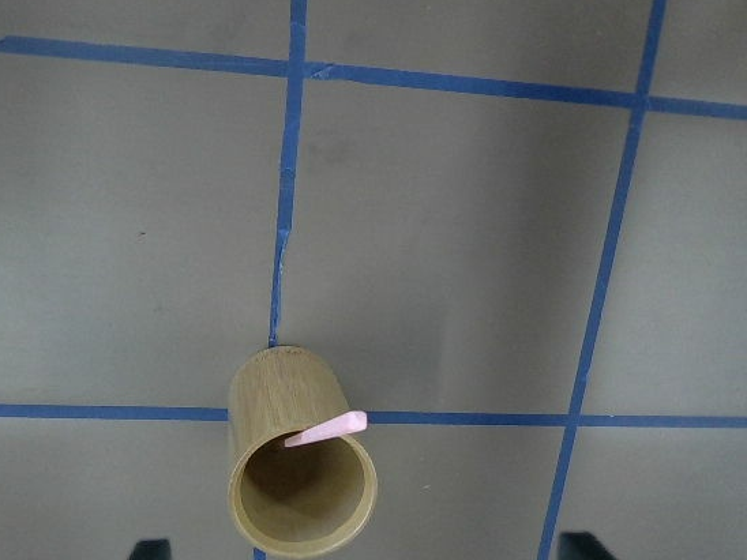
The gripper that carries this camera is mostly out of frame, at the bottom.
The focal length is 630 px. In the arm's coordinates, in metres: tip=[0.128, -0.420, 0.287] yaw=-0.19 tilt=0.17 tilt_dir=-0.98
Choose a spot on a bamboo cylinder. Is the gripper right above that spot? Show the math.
Bamboo cylinder: pixel (299, 470)
Spot straight below the gripper: (282, 310)
Gap right in the picture ≈ 0.006 m
Gap up in the picture ≈ -0.104 m
Picture right, in the arm's axes = (cos(yaw), sin(yaw)) = (cos(-0.19), sin(-0.19)) = (0.982, -0.189)
Picture up, in the arm's axes = (-sin(yaw), cos(yaw)) = (0.189, 0.982)
Move = gap right · picture right + gap up · picture up = 0.006 · (0.982, -0.189) + (-0.104) · (0.189, 0.982) = (-0.014, -0.103) m
New position = tip + move = (0.128, -0.420) + (-0.014, -0.103) = (0.114, -0.523) m
Length of the move = √((-0.014)² + (-0.103)²) = 0.104 m
Lined up (within 0.02 m)? 0.104 ≥ 0.02, so no
